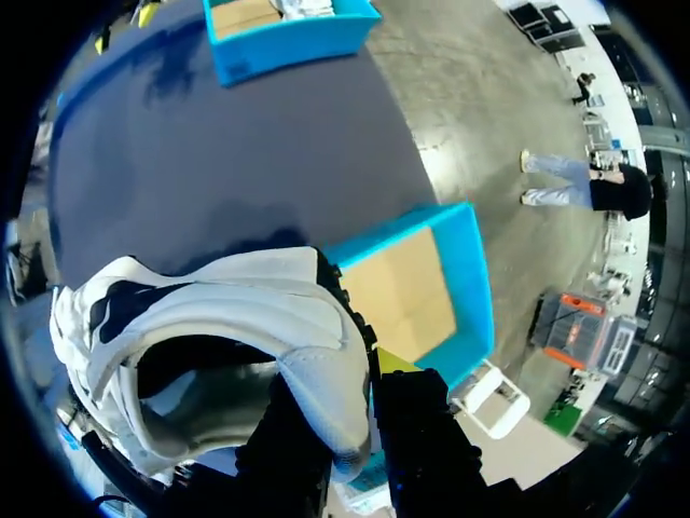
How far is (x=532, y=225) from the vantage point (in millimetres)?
1945

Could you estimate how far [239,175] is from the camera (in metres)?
0.337

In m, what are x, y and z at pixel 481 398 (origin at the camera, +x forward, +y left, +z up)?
(1.419, -0.985, -1.081)

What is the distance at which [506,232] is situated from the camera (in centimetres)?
176.1

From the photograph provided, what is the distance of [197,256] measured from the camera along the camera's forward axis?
0.334 m

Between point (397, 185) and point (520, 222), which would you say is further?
point (520, 222)

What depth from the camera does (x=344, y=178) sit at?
0.406 meters

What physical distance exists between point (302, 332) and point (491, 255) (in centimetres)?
201.2

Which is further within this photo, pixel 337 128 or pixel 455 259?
pixel 455 259

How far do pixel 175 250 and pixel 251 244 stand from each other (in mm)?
157

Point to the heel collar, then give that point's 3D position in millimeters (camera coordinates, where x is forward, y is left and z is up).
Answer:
(306,325), at (75, 18, -21)

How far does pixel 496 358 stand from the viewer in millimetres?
2138

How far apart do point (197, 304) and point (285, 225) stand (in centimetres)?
33.5

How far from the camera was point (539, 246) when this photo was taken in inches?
82.06

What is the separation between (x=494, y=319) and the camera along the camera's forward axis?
1929 millimetres

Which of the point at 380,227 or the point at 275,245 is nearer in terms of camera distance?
the point at 275,245

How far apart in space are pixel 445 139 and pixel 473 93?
745 mm

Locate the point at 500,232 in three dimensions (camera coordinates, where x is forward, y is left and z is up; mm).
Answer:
(1733, -1254, 293)
